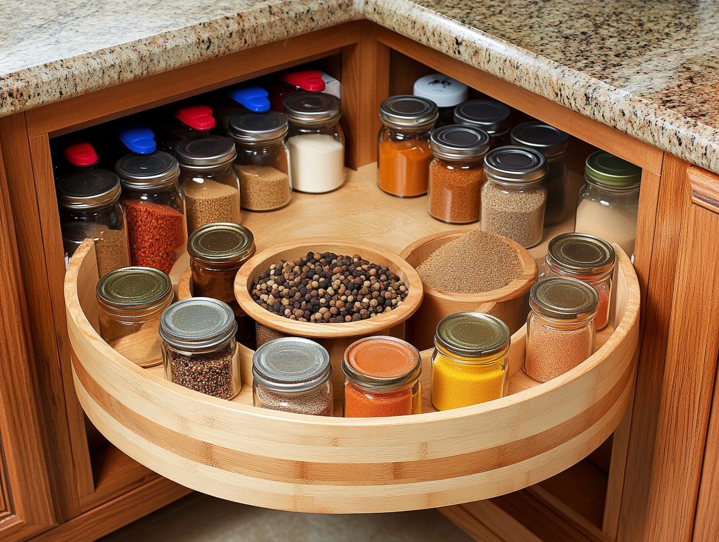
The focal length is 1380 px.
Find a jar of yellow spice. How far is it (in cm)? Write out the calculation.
Pixel: (468, 360)
Edge pixels: (456, 407), (482, 313)
Span in pixels = √((482 - 456)² + (407 - 313)²) = 98 px
Real span ≈ 8.2 cm
Distance = focal length × real span / span in pixels = 1380 × 8.2 / 98 = 115.5 cm
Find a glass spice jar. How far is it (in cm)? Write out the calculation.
Pixel: (559, 326)
Edge pixels: (545, 381), (571, 278)
Span in pixels = √((571 - 545)² + (381 - 278)²) = 106 px
Real span ≈ 9.1 cm
Distance = focal length × real span / span in pixels = 1380 × 9.1 / 106 = 118.5 cm
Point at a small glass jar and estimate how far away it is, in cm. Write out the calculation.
Pixel: (609, 199)
Edge pixels: (604, 152), (628, 256)
Span in pixels = √((628 - 604)² + (256 - 152)²) = 107 px
Real span ≈ 9.9 cm
Distance = focal length × real span / span in pixels = 1380 × 9.9 / 107 = 127.7 cm
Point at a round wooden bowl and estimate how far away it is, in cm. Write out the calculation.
Pixel: (466, 301)
Edge pixels: (424, 296), (533, 282)
Span in pixels = √((533 - 424)² + (296 - 282)²) = 110 px
Real span ≈ 10.2 cm
Distance = focal length × real span / span in pixels = 1380 × 10.2 / 110 = 128.0 cm
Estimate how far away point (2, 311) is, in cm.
124.8
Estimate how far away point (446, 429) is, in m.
1.06
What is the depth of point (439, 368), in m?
1.17
